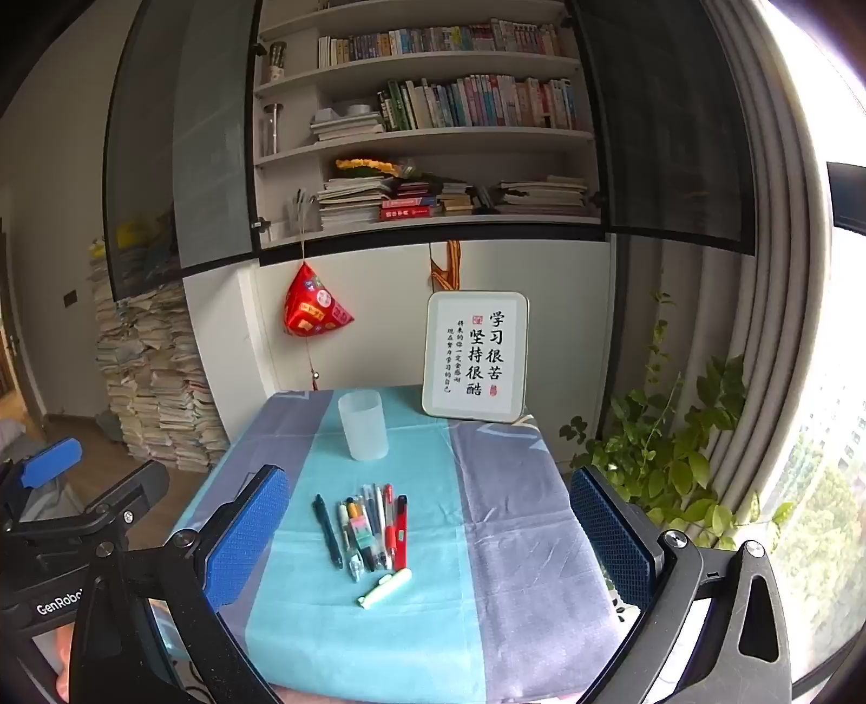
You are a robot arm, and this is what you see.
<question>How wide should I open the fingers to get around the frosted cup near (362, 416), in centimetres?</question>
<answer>Somewhere near 6.6 centimetres.</answer>
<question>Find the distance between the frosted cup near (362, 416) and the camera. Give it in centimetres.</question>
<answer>The depth is 49.5 centimetres.</answer>
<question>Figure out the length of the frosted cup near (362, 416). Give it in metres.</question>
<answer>close to 0.115 metres</answer>
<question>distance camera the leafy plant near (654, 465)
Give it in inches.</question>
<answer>That's 22.5 inches.</answer>
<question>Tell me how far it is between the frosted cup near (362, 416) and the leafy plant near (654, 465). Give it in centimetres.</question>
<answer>Around 59.5 centimetres.</answer>
